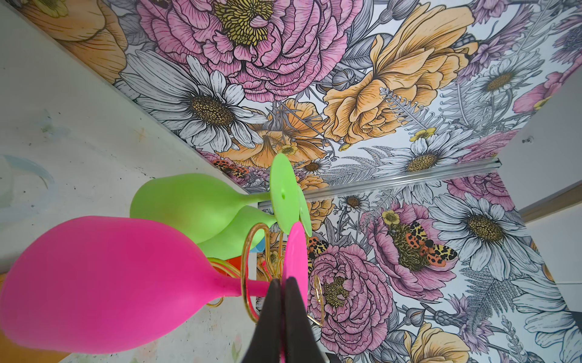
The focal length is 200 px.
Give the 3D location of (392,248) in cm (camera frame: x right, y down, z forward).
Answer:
(40.9, 26.0, 76.8)

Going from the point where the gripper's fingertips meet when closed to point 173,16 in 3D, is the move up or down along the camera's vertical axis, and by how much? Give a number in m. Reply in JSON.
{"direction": "up", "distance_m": 0.288}

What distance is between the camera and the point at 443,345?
62.6 cm

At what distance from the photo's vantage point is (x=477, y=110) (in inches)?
21.53

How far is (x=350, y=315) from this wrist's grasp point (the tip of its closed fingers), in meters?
0.80

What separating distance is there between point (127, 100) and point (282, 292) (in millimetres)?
516

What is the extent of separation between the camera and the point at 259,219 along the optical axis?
30.9cm

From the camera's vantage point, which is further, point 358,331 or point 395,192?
point 395,192

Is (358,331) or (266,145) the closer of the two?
(266,145)

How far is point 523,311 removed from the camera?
1.969ft

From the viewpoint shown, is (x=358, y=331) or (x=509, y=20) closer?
(x=509, y=20)

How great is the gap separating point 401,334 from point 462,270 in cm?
28.3

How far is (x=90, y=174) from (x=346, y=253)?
800mm

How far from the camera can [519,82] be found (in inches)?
18.75

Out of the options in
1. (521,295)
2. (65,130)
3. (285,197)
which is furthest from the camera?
(521,295)

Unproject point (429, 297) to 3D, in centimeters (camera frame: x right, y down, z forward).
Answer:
(48.4, 38.2, 68.0)

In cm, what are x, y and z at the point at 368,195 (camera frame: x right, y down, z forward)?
(36.4, 8.2, 87.4)

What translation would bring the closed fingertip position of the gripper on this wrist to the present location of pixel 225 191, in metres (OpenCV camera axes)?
(-0.061, -0.034, 0.125)

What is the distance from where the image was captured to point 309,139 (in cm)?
61.8

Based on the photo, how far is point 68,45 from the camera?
1.159 ft

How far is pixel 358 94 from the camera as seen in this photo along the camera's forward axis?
1.580 ft

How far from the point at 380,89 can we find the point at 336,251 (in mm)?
596

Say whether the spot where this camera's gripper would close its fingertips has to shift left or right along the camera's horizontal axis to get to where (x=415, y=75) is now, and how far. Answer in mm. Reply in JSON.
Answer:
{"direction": "right", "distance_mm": 289}

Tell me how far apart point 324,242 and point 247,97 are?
63.5 cm

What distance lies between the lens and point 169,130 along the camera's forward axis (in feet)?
1.72

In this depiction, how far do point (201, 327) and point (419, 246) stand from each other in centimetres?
74.6

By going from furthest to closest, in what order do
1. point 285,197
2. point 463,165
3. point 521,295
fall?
point 463,165 > point 521,295 > point 285,197
